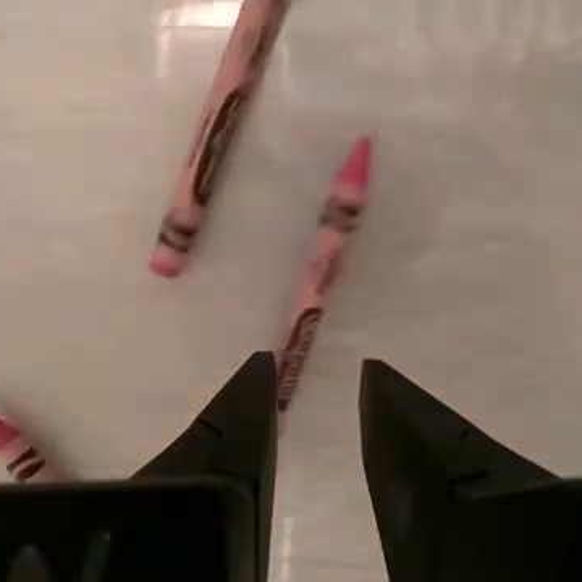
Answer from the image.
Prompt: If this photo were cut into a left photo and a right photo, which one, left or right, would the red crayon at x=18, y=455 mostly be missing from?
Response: right

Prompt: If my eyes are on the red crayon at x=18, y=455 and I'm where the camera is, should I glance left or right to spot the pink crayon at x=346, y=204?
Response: right

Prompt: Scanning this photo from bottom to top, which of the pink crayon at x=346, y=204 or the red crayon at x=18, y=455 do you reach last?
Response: the pink crayon

